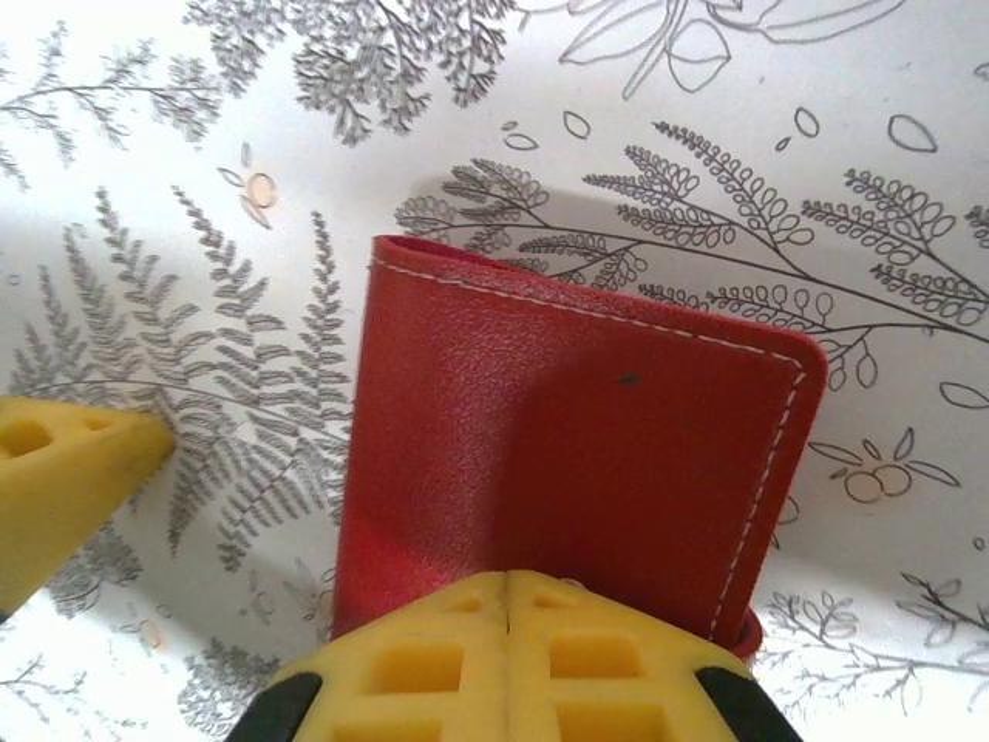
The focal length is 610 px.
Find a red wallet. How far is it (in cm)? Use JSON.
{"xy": [598, 439], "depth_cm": 8.9}
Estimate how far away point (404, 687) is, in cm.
7.3
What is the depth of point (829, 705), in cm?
10.0
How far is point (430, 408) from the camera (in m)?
0.101
